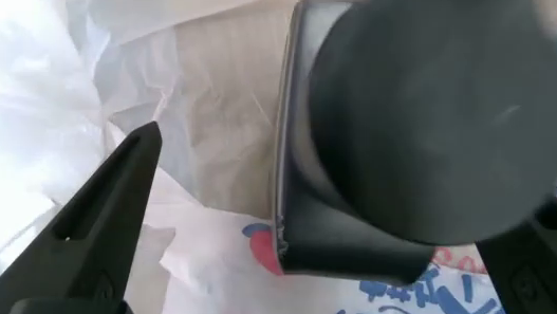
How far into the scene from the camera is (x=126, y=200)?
9.0cm

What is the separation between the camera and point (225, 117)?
182mm

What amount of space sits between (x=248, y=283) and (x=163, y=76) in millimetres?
117

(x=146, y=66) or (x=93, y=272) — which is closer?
(x=93, y=272)

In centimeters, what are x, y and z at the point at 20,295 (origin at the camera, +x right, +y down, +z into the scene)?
(-4.8, 2.6, 6.3)

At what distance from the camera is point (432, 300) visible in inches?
6.77

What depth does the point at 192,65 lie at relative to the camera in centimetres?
18.1

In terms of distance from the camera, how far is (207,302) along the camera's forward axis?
0.583 feet

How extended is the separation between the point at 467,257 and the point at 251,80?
0.142 meters

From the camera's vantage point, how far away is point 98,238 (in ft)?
0.247

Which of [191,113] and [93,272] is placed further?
[191,113]

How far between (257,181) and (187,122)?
4.9 cm

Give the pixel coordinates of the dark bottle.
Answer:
(374,171)

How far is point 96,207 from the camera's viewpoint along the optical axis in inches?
3.41

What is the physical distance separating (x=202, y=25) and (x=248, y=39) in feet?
0.084

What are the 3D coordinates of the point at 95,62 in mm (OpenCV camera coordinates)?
(-94, -48, 172)

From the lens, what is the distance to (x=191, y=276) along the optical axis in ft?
0.592
